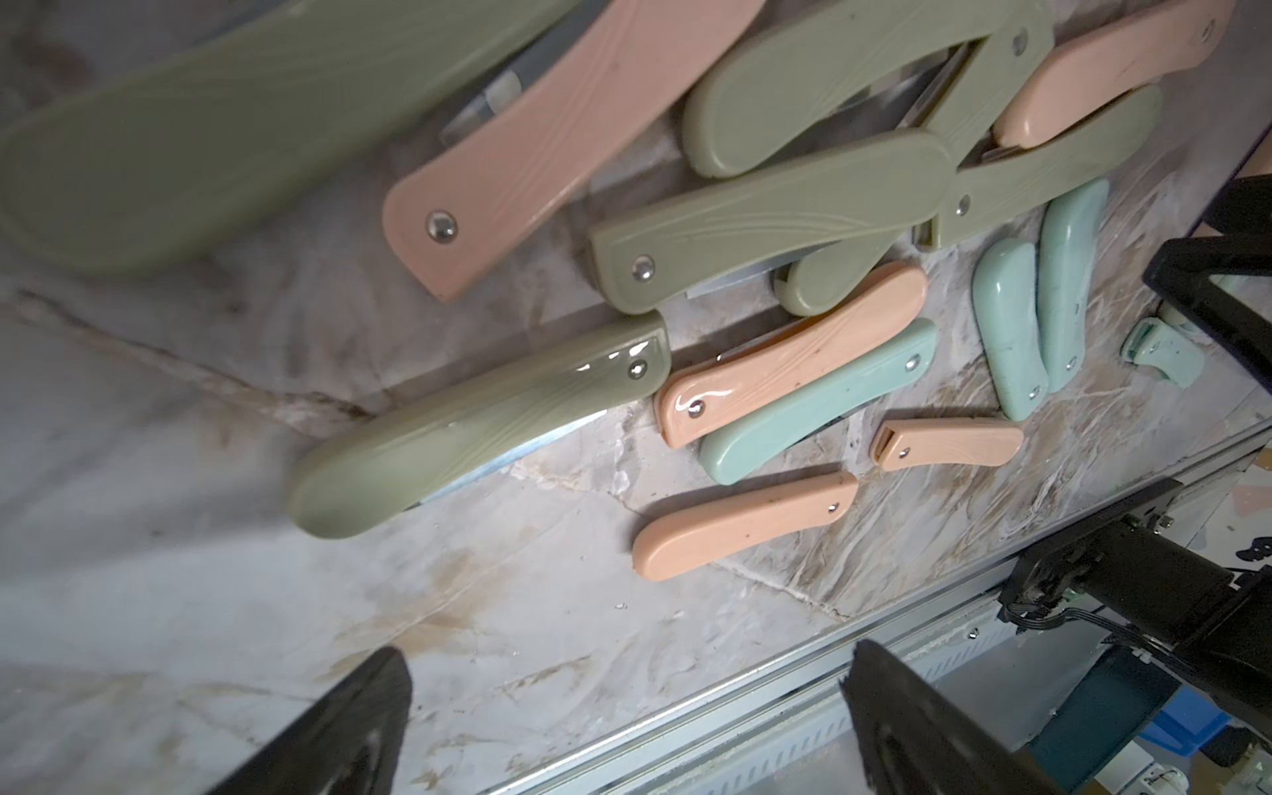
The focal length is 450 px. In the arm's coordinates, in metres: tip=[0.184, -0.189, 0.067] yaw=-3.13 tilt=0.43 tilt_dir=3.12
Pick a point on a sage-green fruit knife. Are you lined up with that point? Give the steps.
Sage-green fruit knife: pixel (421, 451)
Where the gripper would land: (556, 506)
Offset right in the picture ≈ -0.032 m
Offset up in the picture ≈ 0.033 m
Picture right, in the arm's axes = (cos(yaw), sin(yaw)) = (cos(-3.13), sin(-3.13)) = (-1.000, -0.012)
Picture up, in the arm's axes = (-sin(yaw), cos(yaw)) = (0.012, -1.000)
Move = offset right × picture right + offset up × picture up = -0.032 × (-1.000, -0.012) + 0.033 × (0.012, -1.000) = (0.032, -0.033) m
New position = tip + move = (0.184, -0.189) + (0.032, -0.033) = (0.216, -0.222) m
Distance to move = √(0.032² + (-0.033)²) = 0.046 m
Lined up (within 0.02 m)? 0.046 ≥ 0.02, so no
